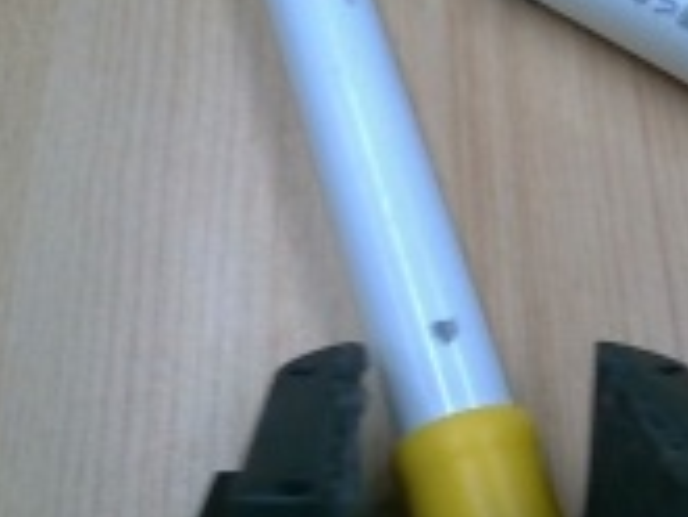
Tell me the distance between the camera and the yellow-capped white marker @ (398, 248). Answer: about 10 cm
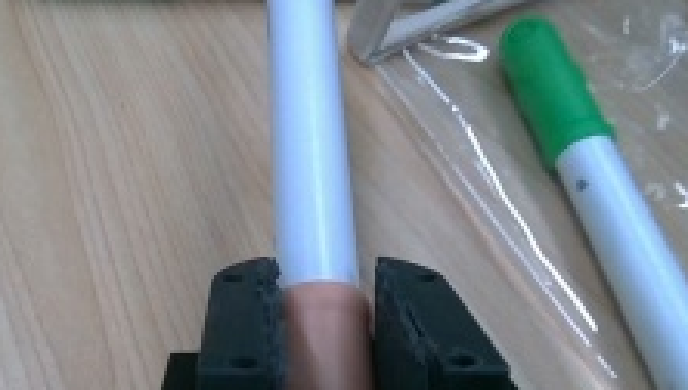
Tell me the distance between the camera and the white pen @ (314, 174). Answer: about 13 cm
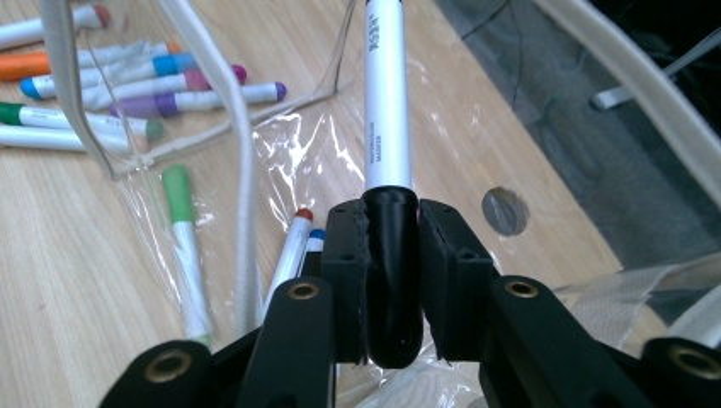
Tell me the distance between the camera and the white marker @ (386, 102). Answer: about 12 cm
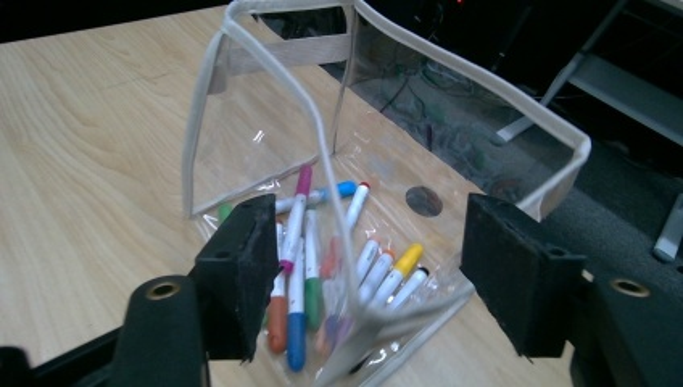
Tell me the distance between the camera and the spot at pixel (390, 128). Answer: about 53 cm
